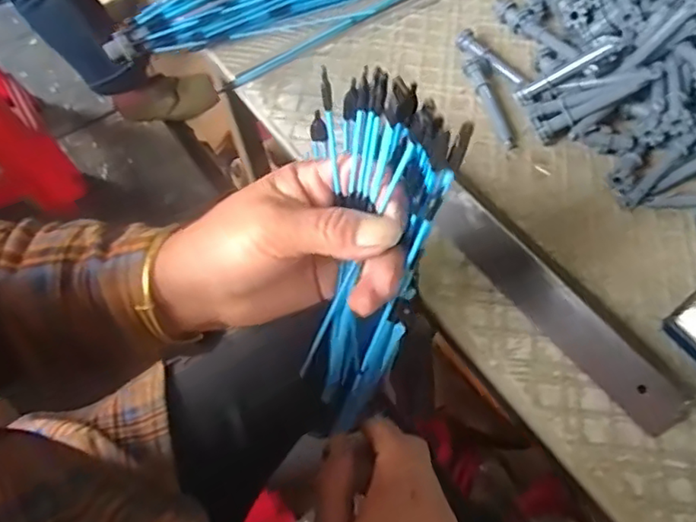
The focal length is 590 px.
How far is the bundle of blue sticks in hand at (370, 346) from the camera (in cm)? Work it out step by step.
Edges: (398, 75), (322, 434)
Actual size ~ 19.3 cm
Size in the image = sqrt((398 - 322)**2 + (434 - 75)**2) = 367 px
Distance = focal length * actual size / size in the image = 590 * 19.3 / 367 = 31.0 cm
